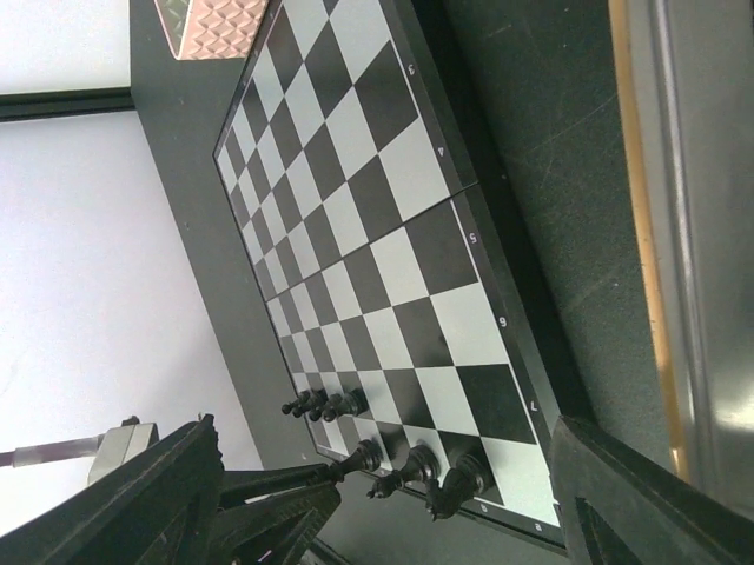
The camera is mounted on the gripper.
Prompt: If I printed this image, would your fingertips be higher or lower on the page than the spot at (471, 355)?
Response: lower

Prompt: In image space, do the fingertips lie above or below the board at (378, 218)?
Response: below

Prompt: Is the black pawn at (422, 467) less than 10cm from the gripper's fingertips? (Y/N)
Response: N

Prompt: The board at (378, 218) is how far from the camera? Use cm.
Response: 21cm

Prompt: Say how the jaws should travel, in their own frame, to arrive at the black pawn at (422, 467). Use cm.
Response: right: 2cm / down: 11cm / forward: 9cm

